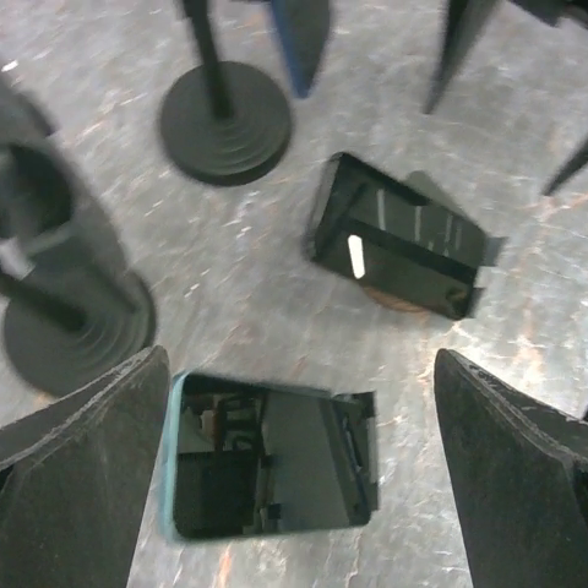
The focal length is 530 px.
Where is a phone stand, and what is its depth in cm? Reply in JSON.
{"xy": [226, 116], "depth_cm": 42.2}
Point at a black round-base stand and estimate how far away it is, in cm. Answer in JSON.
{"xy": [60, 358], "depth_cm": 37.7}
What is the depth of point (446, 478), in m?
0.369
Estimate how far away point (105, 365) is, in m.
0.377
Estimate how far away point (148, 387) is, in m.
0.125
